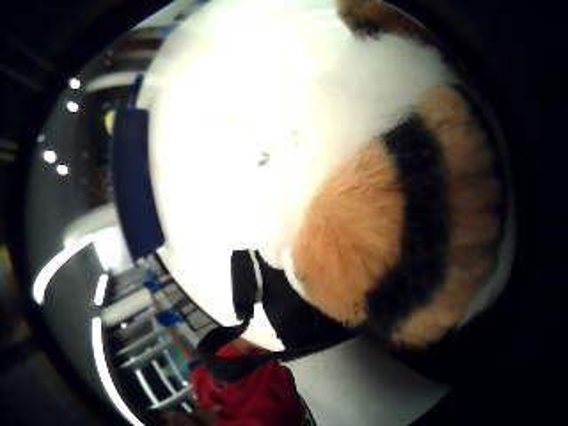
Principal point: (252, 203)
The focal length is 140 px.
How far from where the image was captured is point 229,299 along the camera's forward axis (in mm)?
195

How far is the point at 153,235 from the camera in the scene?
273mm

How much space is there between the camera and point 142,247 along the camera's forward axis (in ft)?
0.811

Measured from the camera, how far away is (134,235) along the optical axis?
234 mm

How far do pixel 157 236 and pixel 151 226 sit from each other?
0.029 m

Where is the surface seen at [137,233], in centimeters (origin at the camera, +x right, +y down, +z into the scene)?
(-25.2, 6.5, 24.2)

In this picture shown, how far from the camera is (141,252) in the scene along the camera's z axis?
24.2cm

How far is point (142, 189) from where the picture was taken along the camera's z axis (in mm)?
256

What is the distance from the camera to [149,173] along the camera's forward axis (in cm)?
26.8

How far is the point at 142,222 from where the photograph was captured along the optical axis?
0.254 metres

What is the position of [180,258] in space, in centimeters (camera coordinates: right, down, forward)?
(-16.3, 12.3, 27.6)

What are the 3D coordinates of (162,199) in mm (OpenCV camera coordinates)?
(-186, -9, 253)

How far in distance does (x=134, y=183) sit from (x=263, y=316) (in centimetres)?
35.4

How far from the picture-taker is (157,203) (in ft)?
0.922

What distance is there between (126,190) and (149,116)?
18.5 cm
